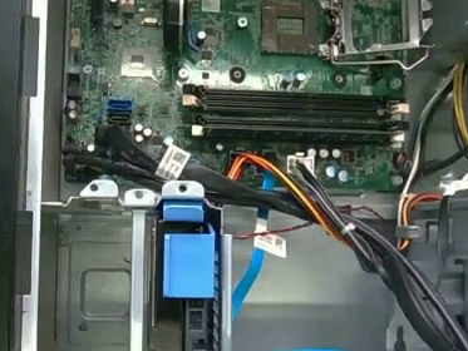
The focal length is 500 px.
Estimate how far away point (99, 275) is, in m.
0.353
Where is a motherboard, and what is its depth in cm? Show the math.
Position in the image: (239, 18)
Opposite edges: (68, 29), (414, 42)
Size in the image = √((414 − 68)² + (42 − 29)²) = 346 px
Actual size ≈ 24.2 cm
Distance = focal length × actual size / size in the image = 500 × 24.2 / 346 = 35.0 cm
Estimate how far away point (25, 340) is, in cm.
18.8
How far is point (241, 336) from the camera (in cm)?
36.3
